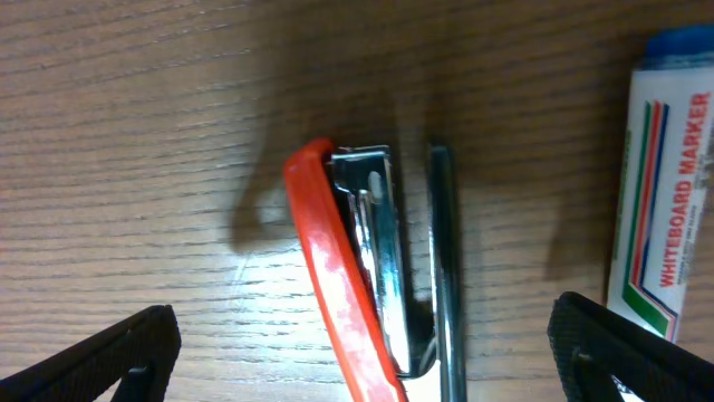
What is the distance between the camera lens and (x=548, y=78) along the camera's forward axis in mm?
88

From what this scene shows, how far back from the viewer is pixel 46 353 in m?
0.150

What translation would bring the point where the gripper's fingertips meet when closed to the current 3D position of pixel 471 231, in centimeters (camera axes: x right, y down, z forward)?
(3.4, -2.6, 1.0)

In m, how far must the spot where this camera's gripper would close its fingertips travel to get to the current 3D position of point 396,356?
0.016

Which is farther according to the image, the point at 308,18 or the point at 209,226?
the point at 209,226

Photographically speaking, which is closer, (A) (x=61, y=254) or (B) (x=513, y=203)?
(B) (x=513, y=203)

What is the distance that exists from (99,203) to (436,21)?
11.9 centimetres

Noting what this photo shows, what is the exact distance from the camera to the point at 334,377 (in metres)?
0.132

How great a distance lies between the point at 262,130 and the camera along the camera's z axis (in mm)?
103

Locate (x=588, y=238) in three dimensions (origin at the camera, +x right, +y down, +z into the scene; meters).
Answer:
(0.066, 0.011, 0.100)

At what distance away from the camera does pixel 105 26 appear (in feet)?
0.326

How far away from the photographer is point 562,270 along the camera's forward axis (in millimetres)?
105

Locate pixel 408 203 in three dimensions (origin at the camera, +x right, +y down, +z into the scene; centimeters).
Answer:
(1.6, 0.1, 10.4)

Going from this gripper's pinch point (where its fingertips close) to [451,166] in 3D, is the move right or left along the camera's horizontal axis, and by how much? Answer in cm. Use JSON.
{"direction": "right", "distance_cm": 2.6}

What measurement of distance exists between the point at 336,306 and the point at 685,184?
8.3 centimetres

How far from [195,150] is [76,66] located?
0.042 m

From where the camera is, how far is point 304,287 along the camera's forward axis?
12.0 cm

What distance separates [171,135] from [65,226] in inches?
2.26

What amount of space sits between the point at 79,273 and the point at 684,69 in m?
0.185

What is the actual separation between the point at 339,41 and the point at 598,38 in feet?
0.202

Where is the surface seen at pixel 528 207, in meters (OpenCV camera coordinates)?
(0.048, 0.002, 0.100)

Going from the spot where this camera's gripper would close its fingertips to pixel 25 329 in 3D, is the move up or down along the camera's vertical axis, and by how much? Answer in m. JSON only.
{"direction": "down", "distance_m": 0.019}

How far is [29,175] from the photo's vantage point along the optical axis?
0.395 ft

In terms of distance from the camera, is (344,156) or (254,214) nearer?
(344,156)

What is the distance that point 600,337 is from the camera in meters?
0.070
